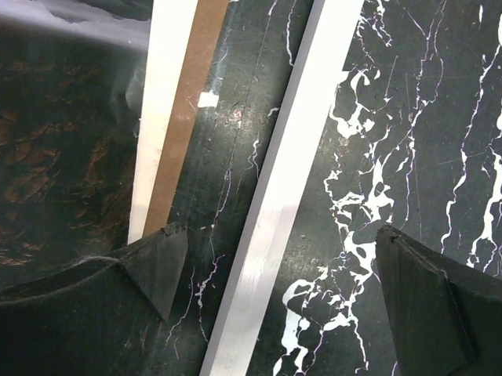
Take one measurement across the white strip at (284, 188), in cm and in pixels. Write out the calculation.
True size ≈ 2.6 cm
Edge pixels: (259, 180), (302, 194)
Apparent size = √((302 - 259)² + (194 - 180)²) = 45 px
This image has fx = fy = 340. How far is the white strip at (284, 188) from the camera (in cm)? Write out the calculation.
Depth = focal length × true size / apparent size = 340 × 2.6 / 45 = 19.6 cm
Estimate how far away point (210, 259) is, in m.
0.20
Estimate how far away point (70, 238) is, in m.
0.17
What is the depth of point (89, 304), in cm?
7.8
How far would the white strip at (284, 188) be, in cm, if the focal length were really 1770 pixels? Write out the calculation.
Depth = focal length × true size / apparent size = 1770 × 2.6 / 45 = 102.3 cm
